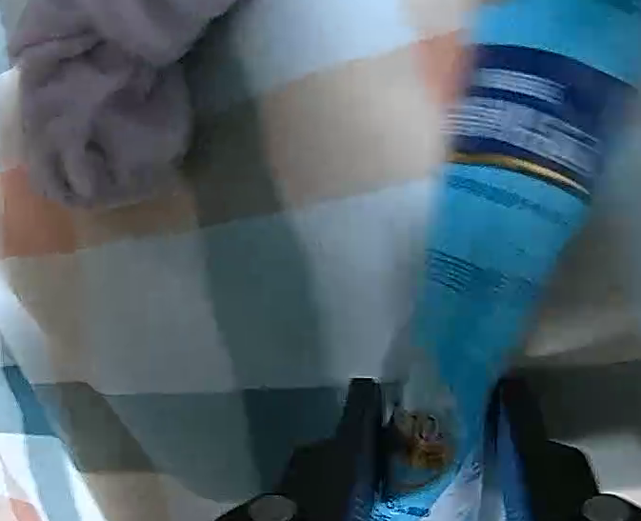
depth reading for the point at (571, 49):
3.2 inches
depth reading for the long blue snack pouch seen at (526, 134):
3.5 inches
depth reading for the point at (290, 294):
5.4 inches
depth reading for the point at (512, 312):
3.9 inches
depth reading for the point at (51, 247):
6.8 inches
depth reading for the point at (318, 0):
4.6 inches
